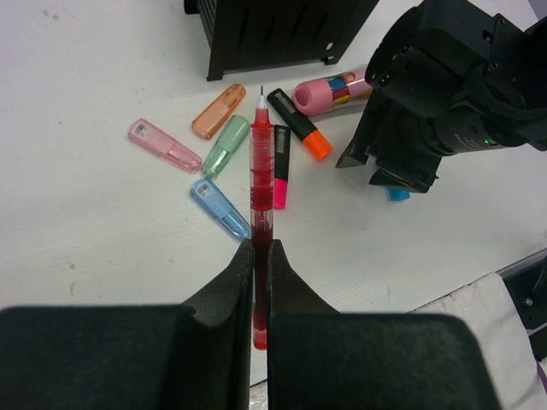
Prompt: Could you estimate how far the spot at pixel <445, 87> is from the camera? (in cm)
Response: 21.5

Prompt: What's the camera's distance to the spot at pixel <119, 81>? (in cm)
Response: 38.1

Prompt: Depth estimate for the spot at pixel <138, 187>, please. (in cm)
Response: 35.8

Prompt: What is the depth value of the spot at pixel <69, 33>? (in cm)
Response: 37.9

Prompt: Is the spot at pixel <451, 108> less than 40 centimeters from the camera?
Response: yes

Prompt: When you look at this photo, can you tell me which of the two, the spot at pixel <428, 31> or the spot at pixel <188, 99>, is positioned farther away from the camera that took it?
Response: spot at pixel <188, 99>

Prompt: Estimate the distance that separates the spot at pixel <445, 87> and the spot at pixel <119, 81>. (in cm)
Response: 34.3

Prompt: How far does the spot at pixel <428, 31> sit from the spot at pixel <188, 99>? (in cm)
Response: 28.5

